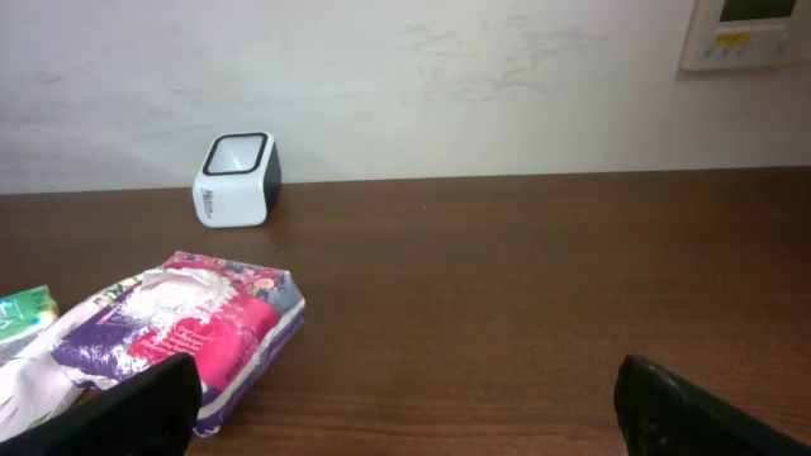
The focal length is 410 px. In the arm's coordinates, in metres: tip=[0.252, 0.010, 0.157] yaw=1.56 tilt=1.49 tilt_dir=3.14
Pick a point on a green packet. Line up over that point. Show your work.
Green packet: at (29, 312)
Spot straight below the gripper: below the image
Error right in the image ≈ -0.307 m
Error up in the image ≈ 0.182 m
Image right, in the arm's axes = (cos(yaw), sin(yaw)) = (cos(1.56), sin(1.56)) = (0.011, 1.000)
Image up, in the arm's axes = (-sin(yaw), cos(yaw)) = (-1.000, 0.011)
Move = error right × image right + error up × image up = -0.307 × (0.011, 1.000) + 0.182 × (-1.000, 0.011) = (-0.185, -0.305) m
New position = tip + move = (0.252, 0.010) + (-0.185, -0.305) = (0.067, -0.295) m
Length of the move = √((-0.185)² + (-0.305)²) = 0.357 m
Lined up before moving (within 0.02 m)? 0.357 ≥ 0.02, so no
